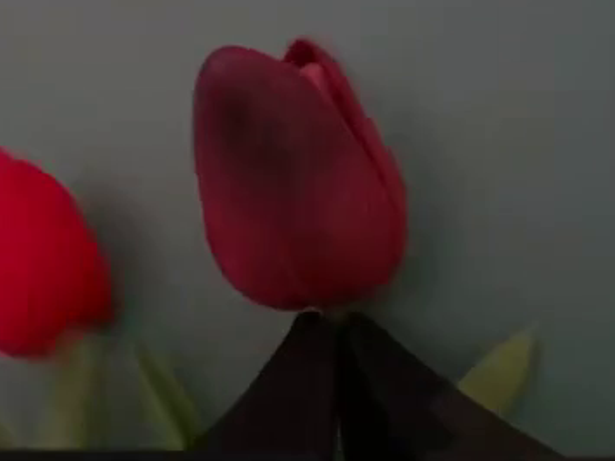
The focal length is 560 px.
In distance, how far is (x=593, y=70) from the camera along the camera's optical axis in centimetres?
10.3

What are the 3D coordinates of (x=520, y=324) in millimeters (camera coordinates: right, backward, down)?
(38, -101, 17)

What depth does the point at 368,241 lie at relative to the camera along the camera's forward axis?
0.319ft

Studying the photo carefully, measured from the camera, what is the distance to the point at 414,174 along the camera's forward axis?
113mm

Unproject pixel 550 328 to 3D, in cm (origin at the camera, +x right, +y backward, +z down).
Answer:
(4.2, -9.9, 1.7)

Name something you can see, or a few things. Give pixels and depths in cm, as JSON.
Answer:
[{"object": "bright red tulip", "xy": [32, 252], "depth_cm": 12.2}, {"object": "dark maroon tulip", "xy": [293, 182], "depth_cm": 9.3}]

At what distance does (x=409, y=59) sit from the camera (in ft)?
0.384

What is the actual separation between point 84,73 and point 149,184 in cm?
4.2

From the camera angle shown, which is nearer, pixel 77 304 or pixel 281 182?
pixel 281 182

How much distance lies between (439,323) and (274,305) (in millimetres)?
31

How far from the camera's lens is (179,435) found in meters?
0.119

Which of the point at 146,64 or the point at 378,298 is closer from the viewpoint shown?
the point at 378,298

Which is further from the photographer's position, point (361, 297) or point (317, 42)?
point (317, 42)

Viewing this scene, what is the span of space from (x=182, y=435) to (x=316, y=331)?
0.047 metres

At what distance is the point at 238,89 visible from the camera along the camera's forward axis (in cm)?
9.1

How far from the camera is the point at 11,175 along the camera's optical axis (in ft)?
0.417

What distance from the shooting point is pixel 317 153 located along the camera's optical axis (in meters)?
0.093

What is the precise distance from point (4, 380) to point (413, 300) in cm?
11.4
